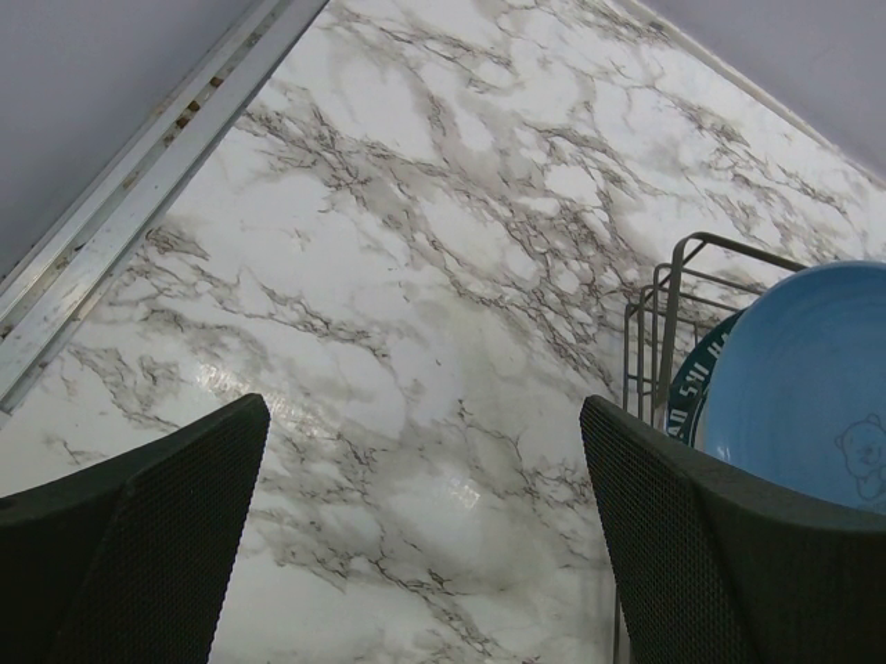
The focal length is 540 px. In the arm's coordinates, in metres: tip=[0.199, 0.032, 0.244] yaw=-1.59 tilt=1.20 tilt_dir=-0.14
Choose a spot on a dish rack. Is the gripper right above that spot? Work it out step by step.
Dish rack: at (674, 310)
Spot straight below the gripper: (334, 468)
Error right in the picture ≈ 0.200 m
Error up in the picture ≈ 0.097 m
Picture right, in the arm's axes = (cos(yaw), sin(yaw)) = (cos(-1.59), sin(-1.59)) = (-0.019, -1.000)
Picture up, in the arm's axes = (-sin(yaw), cos(yaw)) = (1.000, -0.019)
Move = error right × picture right + error up × picture up = 0.200 × (-0.019, -1.000) + 0.097 × (1.000, -0.019) = (0.093, -0.202) m
New position = tip + move = (0.199, 0.032) + (0.093, -0.202) = (0.292, -0.170) m
Length of the move = √(0.093² + (-0.202)²) = 0.222 m
Lined up (within 0.02 m)? 0.222 ≥ 0.02, so no
